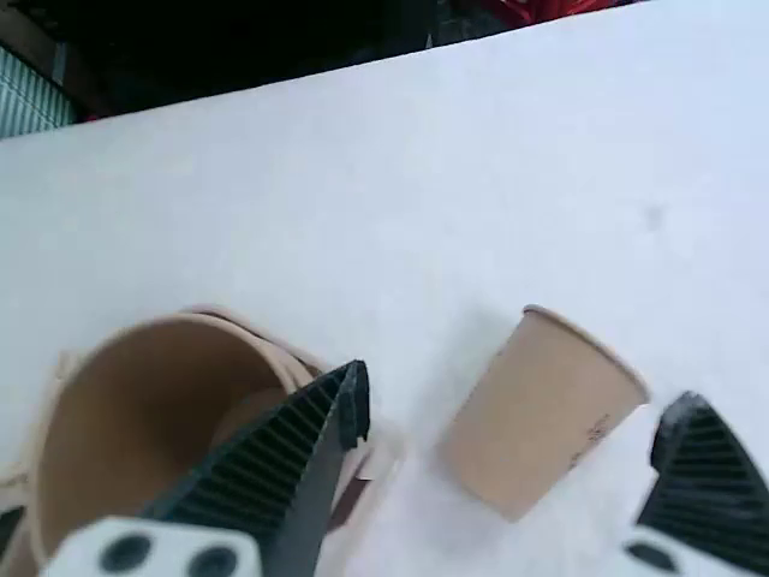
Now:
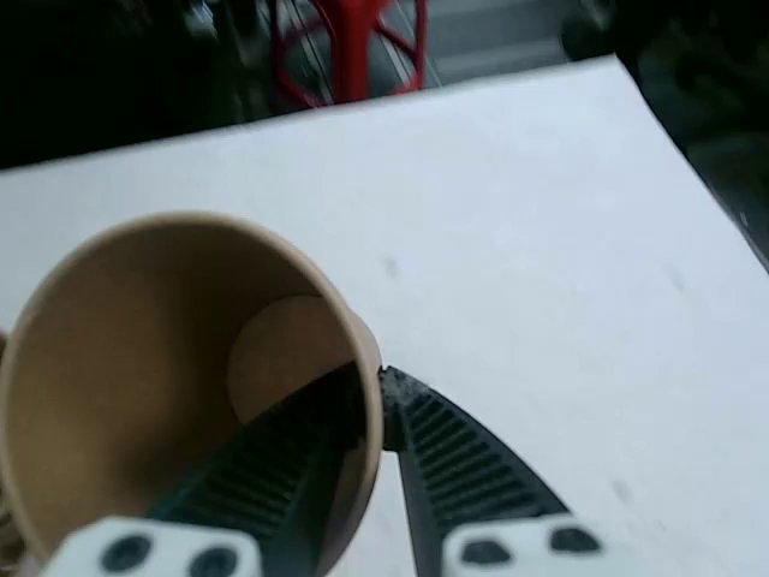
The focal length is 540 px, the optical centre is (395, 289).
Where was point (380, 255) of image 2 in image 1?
[628, 195]
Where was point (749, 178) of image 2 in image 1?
out of view
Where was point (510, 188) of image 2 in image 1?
out of view
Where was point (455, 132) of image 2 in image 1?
[743, 20]
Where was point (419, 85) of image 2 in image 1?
out of view
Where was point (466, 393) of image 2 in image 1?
[740, 390]
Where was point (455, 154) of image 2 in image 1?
[742, 52]
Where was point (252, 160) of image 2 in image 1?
[466, 65]
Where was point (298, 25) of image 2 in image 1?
out of view
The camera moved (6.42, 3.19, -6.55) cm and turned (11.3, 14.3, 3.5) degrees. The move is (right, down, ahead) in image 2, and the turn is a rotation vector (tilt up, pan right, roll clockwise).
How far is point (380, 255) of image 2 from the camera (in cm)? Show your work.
Same point in image 1: (628, 195)
Lens distortion: small
Corrected for the turn = (628, 195) rotated by (-11.3, -14.3, -3.5) degrees = (476, 297)
Shift in x = 476 - 380 = 96 px
Pixels from centre = 476 - 395 = 81 px
Depth = (focal length · move right - pixels from centre · move ahead) / shift = (540 · 6.42 - 81 · (-6.55)) / 96 = (3466.8 - (-530.55)) / 96 = 3997.35 / 96 = 41.6 cm
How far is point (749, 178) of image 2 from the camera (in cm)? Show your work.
Same point in image 1: out of view, so can't triangulate
Estimated depth ≈ 134.7 cm
